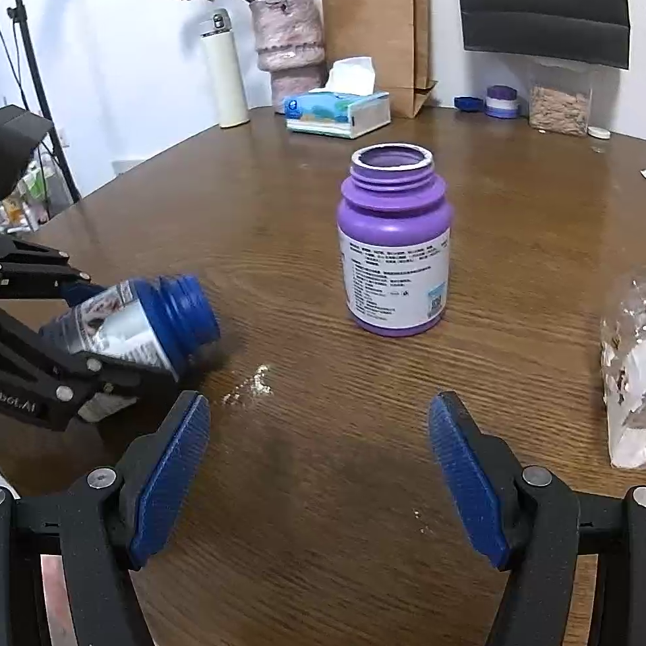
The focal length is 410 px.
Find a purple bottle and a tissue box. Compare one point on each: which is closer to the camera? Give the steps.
Purple bottle: pixel (393, 215), depth ~ 19.0 cm
Tissue box: pixel (331, 114), depth ~ 53.3 cm
Comparison: 19.0 < 53.3
Closer: purple bottle
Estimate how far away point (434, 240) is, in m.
0.197
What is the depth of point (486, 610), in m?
0.108
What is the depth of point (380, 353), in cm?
22.6
